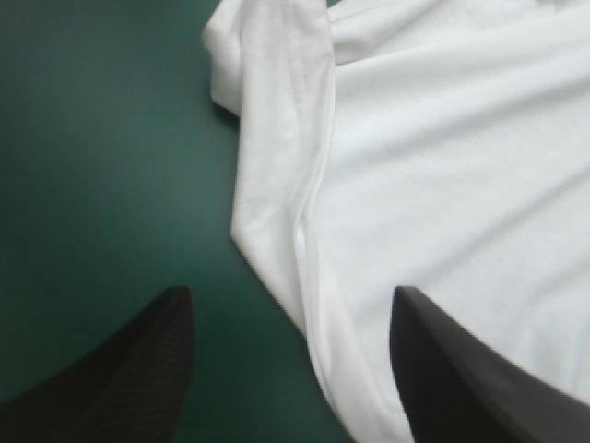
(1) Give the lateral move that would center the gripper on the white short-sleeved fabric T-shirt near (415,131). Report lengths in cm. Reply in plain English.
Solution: The left/right displacement of the white short-sleeved fabric T-shirt near (415,131) relative to the tool tip is 6.8 cm to the right.
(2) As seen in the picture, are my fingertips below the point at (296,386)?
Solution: No.
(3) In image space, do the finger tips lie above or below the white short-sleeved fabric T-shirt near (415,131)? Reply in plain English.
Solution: The finger tips appear below the white short-sleeved fabric T-shirt near (415,131) in the photo.
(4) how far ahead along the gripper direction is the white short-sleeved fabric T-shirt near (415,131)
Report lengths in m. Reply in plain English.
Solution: For the fingertips to be even with the white short-sleeved fabric T-shirt near (415,131), the arm must advance 0.145 m.
